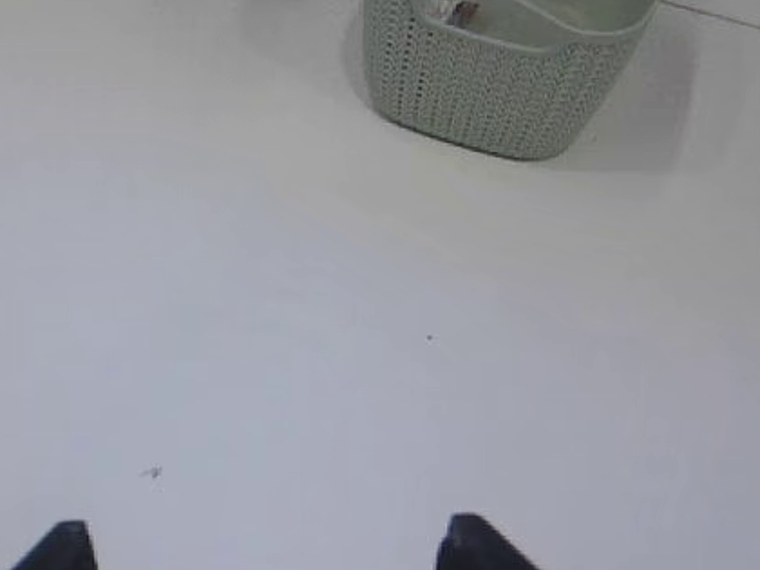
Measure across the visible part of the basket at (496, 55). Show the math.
Actual size ≈ 13.7 cm
Opposite edges: (366, 57), (628, 57)
Size in the image = 628 - 366 = 262 px
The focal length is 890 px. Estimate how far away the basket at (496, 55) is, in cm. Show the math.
Depth = focal length * actual size / size in the image = 890 * 13.7 / 262 = 46.5 cm
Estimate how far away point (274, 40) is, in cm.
57.0
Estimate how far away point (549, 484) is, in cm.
38.1
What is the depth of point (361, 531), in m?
0.361
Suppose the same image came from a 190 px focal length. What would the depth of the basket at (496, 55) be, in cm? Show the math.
Depth = focal length * actual size / size in the image = 190 * 13.7 / 262 = 9.9 cm
